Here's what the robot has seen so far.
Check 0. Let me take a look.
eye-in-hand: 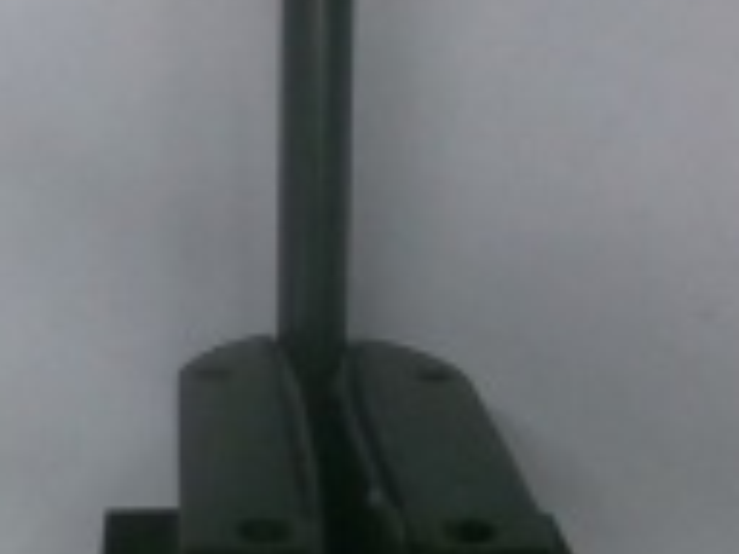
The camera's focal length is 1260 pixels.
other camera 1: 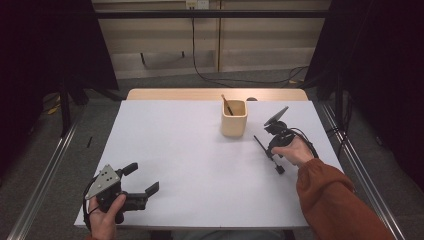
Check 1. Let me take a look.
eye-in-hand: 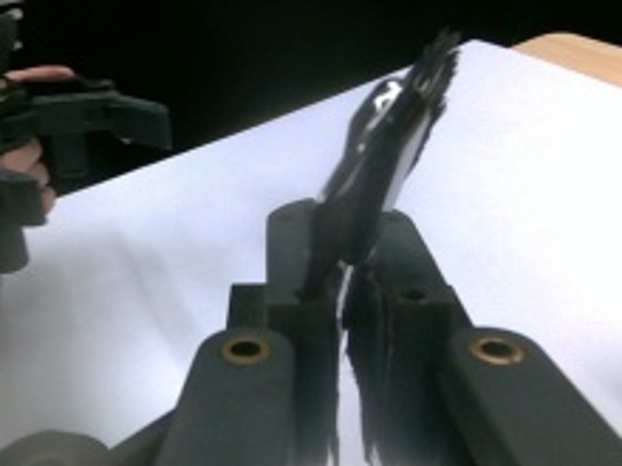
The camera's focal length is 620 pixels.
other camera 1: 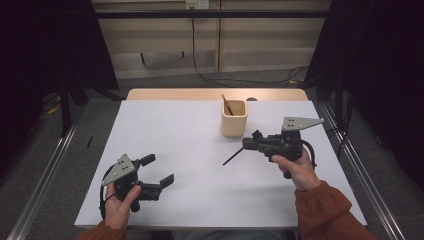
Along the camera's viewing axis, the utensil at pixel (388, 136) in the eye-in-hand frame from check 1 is 7.9 centimeters out.
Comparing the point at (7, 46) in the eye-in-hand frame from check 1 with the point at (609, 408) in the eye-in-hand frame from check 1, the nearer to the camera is the point at (609, 408) in the eye-in-hand frame from check 1.
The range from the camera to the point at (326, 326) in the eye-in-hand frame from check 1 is 8.3 centimeters.
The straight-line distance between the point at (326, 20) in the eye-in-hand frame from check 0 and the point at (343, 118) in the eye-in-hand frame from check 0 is 0.8 centimeters.
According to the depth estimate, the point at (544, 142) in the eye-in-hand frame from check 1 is 45.1 centimeters from the camera.
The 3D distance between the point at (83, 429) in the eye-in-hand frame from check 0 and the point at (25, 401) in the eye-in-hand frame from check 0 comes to 0.6 centimeters.
